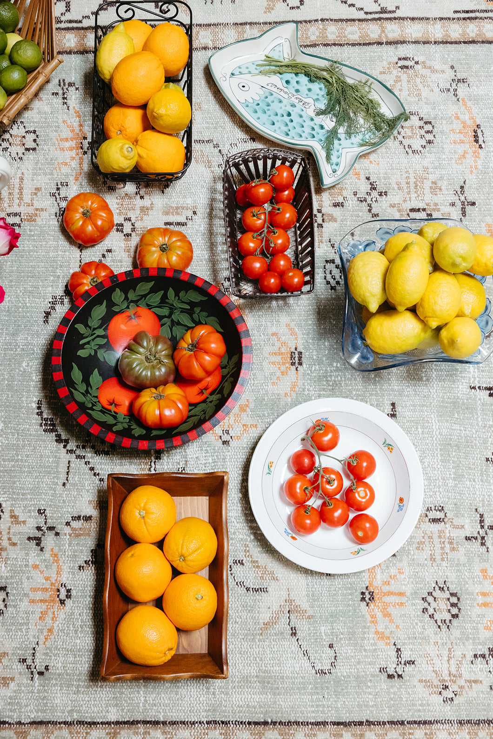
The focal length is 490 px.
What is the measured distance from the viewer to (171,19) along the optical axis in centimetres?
109

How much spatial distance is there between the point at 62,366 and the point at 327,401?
541mm

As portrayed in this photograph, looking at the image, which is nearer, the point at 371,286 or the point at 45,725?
the point at 371,286

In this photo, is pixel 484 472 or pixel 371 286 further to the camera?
pixel 484 472

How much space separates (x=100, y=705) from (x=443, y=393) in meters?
0.98

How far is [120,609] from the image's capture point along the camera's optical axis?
950 mm

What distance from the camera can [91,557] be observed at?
1042mm

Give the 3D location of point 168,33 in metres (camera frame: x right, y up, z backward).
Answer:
(-0.16, 0.70, -1.02)

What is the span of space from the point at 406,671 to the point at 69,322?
1.00m

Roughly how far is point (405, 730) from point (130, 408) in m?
0.87

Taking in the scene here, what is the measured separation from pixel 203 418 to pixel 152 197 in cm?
56

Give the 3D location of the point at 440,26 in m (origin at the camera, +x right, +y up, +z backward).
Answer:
(0.48, 0.85, -1.21)

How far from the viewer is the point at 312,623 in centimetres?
103

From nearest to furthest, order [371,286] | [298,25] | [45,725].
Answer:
1. [371,286]
2. [45,725]
3. [298,25]

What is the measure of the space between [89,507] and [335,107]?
1075 millimetres

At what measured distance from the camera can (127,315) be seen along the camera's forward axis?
3.32ft

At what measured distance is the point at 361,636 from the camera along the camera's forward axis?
1033mm

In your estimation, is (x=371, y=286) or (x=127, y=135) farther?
(x=127, y=135)

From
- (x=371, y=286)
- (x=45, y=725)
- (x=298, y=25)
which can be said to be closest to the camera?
(x=371, y=286)

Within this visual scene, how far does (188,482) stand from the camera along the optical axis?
971 millimetres

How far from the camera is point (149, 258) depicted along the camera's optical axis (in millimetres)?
1062

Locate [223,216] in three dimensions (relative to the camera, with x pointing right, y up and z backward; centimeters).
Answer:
(-5, 36, -115)

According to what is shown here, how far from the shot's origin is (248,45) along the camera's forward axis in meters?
1.17
